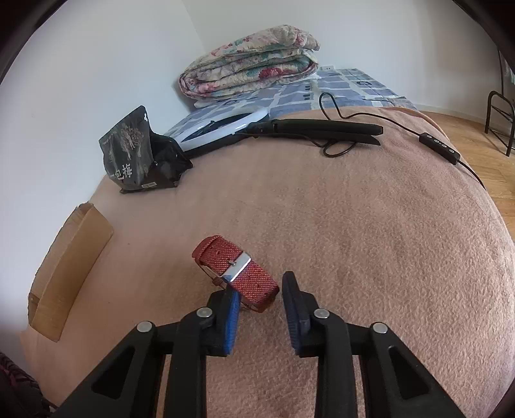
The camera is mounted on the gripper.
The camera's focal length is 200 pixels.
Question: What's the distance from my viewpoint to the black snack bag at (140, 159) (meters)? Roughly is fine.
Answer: 0.29 meters.

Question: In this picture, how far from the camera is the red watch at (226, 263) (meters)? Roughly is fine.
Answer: 0.10 meters.

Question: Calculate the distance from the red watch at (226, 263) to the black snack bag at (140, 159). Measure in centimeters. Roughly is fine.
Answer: 30 centimeters.

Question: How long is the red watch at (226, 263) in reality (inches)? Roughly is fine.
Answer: 2 inches.

